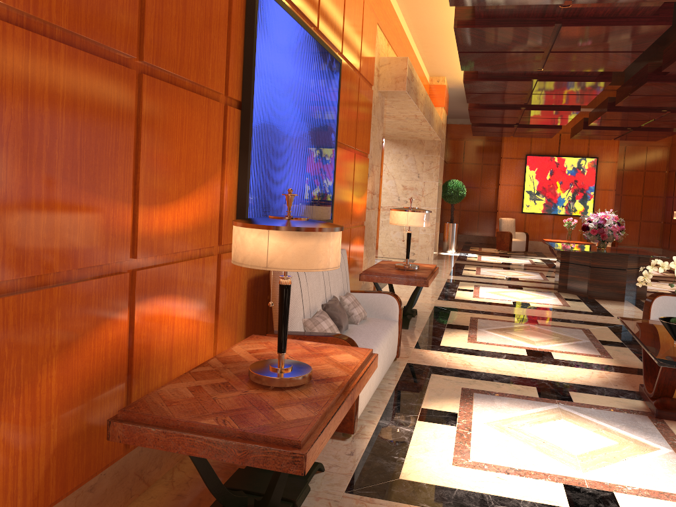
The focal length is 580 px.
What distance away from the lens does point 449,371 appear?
4.78 metres

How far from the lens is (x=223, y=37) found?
302 cm

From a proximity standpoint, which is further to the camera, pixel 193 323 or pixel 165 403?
pixel 193 323

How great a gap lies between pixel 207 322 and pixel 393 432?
1.32m

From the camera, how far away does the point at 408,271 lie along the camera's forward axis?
20.8 feet

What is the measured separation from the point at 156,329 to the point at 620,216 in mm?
19038

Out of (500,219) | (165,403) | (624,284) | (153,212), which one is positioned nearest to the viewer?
(165,403)

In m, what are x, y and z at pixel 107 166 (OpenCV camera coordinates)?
(-0.86, -0.24, 2.17)

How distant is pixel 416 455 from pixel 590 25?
4931 millimetres

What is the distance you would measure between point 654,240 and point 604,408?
16676mm

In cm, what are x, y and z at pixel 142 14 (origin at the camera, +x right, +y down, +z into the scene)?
(-78, -86, 234)

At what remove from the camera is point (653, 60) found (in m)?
10.7

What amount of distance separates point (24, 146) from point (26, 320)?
1.77 feet

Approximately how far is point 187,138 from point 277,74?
3.70ft

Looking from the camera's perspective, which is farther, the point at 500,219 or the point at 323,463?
the point at 500,219

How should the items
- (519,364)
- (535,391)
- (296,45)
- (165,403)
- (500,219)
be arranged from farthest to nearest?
(500,219)
(519,364)
(535,391)
(296,45)
(165,403)

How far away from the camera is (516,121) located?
1346 centimetres

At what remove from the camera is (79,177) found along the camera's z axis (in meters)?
2.02

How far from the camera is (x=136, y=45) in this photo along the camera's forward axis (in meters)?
2.29

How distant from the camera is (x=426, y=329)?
6309 millimetres

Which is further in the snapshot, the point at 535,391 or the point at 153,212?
the point at 535,391

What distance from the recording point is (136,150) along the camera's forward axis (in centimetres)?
238

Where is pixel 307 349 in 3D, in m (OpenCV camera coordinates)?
(-0.16, 0.61, 2.97)
